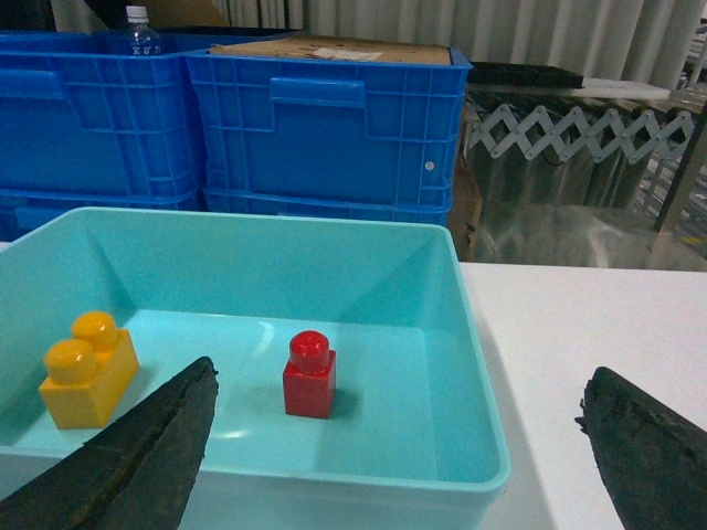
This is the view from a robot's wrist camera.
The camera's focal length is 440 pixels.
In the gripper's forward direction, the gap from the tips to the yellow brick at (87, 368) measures 13.0 cm.
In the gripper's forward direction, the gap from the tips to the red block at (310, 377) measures 13.9 cm.
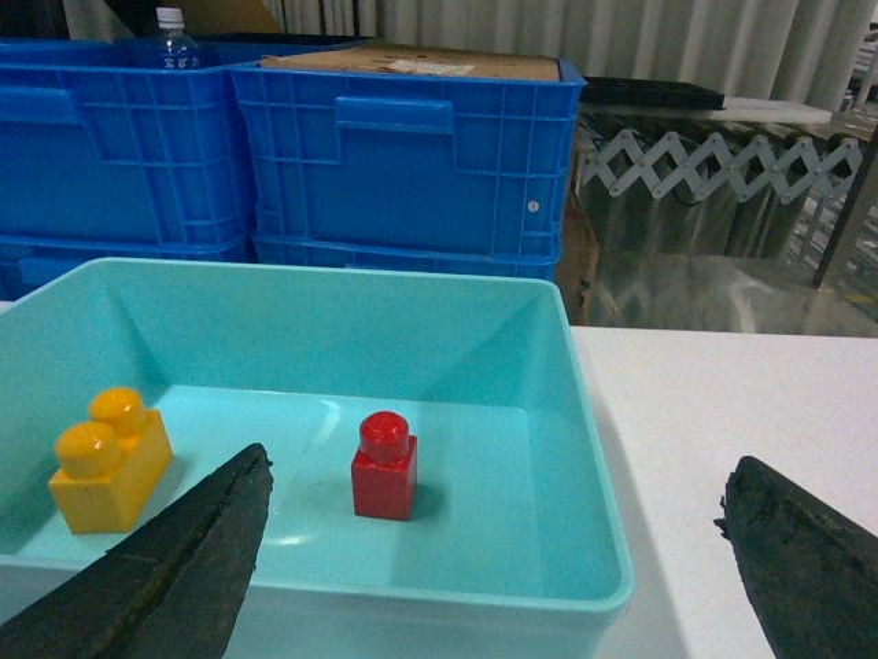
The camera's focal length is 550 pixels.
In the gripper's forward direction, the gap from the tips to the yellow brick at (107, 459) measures 12.9 cm.
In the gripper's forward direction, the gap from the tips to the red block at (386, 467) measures 14.0 cm.
